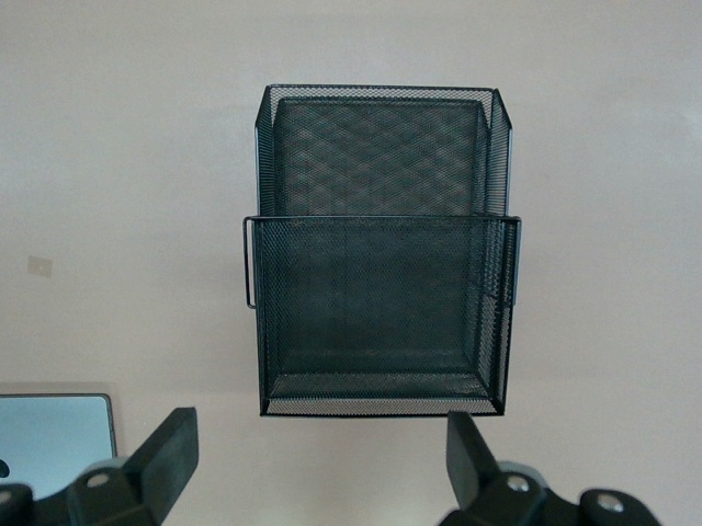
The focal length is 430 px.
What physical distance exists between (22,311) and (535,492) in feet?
2.16

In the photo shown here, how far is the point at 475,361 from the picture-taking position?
0.51 m

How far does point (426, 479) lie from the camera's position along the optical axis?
1.986ft

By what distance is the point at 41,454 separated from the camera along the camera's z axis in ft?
1.91

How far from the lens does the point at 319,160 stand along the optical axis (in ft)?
1.72

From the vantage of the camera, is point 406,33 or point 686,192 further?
point 686,192

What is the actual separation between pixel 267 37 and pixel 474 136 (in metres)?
0.28

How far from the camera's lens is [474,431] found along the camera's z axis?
0.13m

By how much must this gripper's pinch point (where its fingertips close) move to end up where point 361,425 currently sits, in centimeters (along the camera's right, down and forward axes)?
(2.1, 16.4, 42.5)

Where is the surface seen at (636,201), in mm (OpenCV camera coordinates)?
(365, -82, 542)

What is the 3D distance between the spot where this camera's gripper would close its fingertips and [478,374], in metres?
0.38

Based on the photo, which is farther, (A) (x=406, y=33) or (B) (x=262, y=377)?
(A) (x=406, y=33)

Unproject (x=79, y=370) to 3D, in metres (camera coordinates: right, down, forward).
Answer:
(-0.371, 0.144, 0.568)

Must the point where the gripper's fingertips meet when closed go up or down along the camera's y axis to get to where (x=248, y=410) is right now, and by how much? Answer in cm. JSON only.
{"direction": "down", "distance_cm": 14.1}

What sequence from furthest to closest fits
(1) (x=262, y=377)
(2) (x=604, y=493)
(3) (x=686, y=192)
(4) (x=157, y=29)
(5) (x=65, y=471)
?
(5) (x=65, y=471) > (3) (x=686, y=192) > (4) (x=157, y=29) > (1) (x=262, y=377) > (2) (x=604, y=493)

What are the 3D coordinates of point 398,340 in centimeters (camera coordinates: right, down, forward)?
(6.0, 10.1, 56.6)

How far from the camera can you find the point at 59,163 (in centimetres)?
52.0

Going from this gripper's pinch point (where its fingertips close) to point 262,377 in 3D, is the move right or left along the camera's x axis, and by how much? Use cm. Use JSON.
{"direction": "left", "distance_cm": 8.1}

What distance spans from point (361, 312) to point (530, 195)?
0.26m

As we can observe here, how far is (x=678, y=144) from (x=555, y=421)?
1.310 feet

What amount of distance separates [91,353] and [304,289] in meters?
0.30

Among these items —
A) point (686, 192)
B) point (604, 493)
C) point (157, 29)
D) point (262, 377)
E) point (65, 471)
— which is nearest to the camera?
point (604, 493)

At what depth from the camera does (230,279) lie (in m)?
0.55

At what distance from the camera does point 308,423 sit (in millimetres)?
587

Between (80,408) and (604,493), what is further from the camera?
(80,408)

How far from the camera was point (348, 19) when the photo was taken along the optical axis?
0.50 meters

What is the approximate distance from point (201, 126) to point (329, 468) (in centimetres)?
49.0
